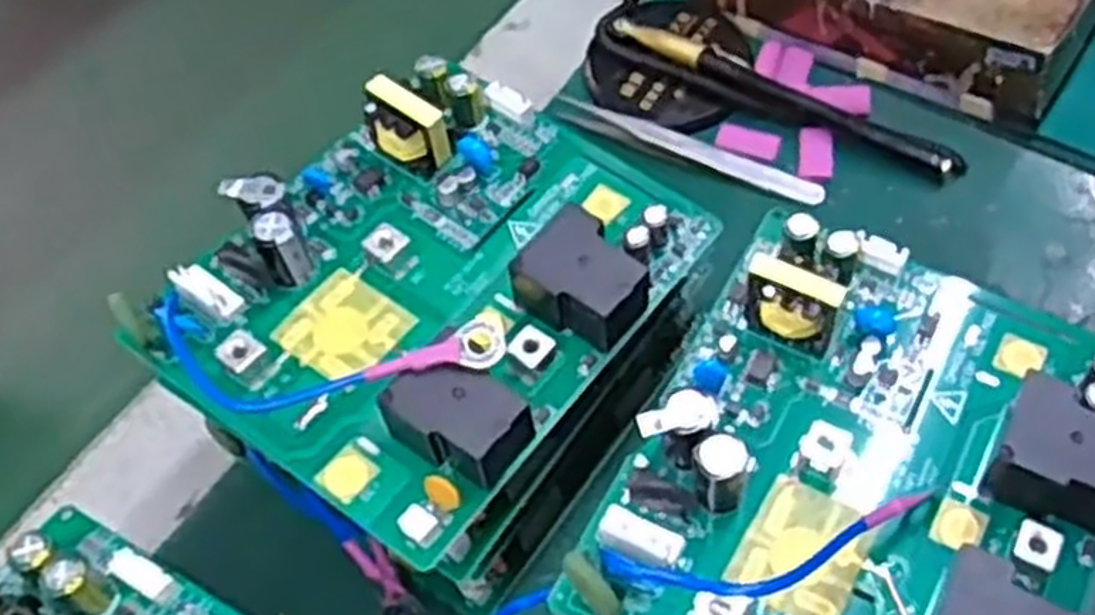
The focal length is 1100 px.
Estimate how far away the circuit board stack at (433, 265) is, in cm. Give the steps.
Edge pixels: (224, 181), (615, 443)
Actual size parallel to the image plane ≈ 14.2 cm
Size in pixels = sqrt((615 - 224)^2 + (443 - 181)^2) = 471 px
Distance from the camera = focal length * actual size / size in pixels = 1100 * 14.2 / 471 = 33.2 cm
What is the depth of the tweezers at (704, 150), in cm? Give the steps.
Edge pixels: (553, 102), (825, 198)
Actual size parallel to the image plane ≈ 11.4 cm
Size in pixels = sqrt((825 - 553)^2 + (198 - 102)^2) = 288 px
Distance from the camera = focal length * actual size / size in pixels = 1100 * 11.4 / 288 = 43.5 cm
